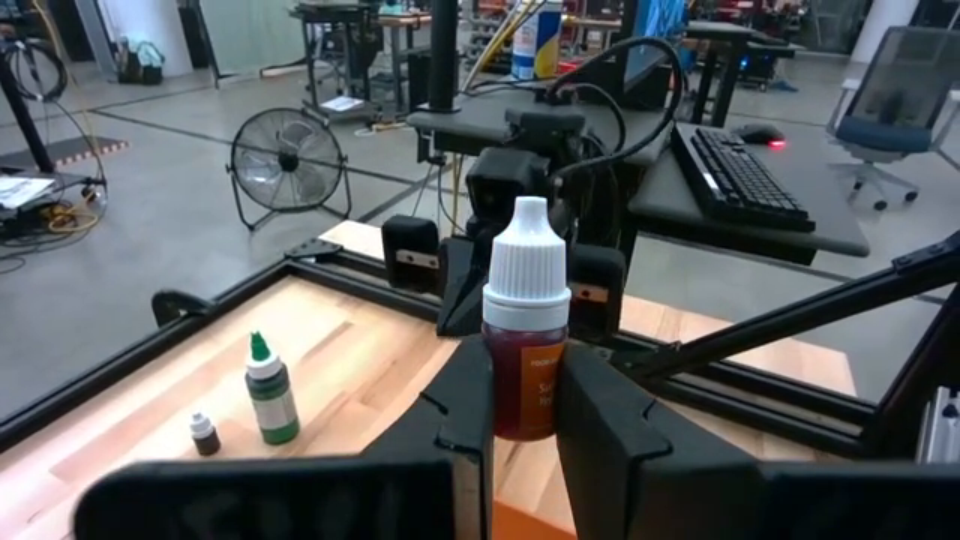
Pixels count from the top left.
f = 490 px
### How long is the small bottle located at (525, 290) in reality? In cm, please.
5 centimetres.

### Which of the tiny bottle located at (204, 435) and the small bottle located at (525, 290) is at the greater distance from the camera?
The tiny bottle.

